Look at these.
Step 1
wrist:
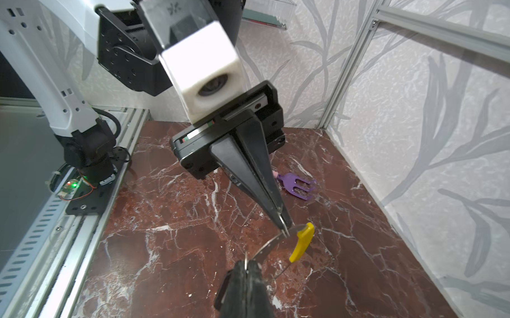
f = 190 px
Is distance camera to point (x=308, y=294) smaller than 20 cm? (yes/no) no
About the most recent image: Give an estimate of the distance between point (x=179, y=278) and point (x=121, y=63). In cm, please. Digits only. 33.9
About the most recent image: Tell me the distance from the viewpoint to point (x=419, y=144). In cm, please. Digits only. 51.8
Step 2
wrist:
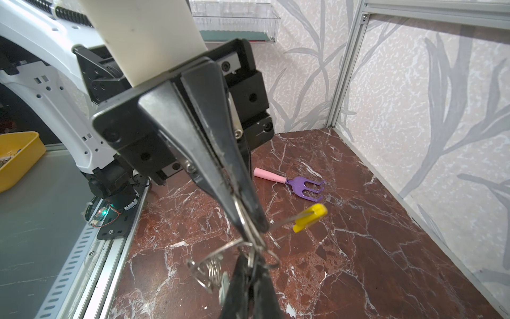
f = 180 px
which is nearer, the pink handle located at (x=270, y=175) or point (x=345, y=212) point (x=345, y=212)
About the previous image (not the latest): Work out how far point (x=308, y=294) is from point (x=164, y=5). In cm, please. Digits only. 44.9
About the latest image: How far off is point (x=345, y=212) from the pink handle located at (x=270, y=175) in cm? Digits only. 22.4
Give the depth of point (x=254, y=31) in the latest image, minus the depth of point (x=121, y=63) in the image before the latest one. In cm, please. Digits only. 31.4
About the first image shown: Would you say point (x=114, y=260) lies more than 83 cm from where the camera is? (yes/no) no
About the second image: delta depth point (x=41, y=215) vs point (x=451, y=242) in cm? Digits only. 6.4
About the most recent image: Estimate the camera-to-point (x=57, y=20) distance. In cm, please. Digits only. 21.3
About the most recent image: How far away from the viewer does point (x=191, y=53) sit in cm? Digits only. 11.4
